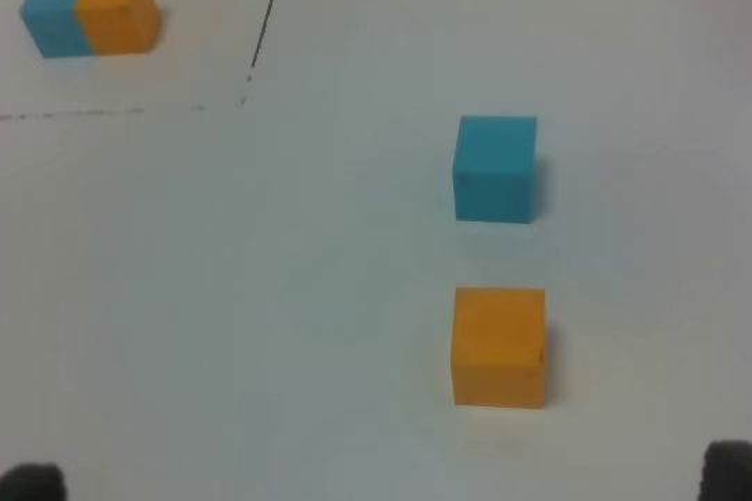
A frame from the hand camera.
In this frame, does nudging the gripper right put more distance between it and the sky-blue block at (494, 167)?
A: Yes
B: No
B: No
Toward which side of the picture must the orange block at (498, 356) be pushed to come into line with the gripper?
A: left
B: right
A: left
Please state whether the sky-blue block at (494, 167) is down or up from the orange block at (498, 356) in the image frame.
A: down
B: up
B: up
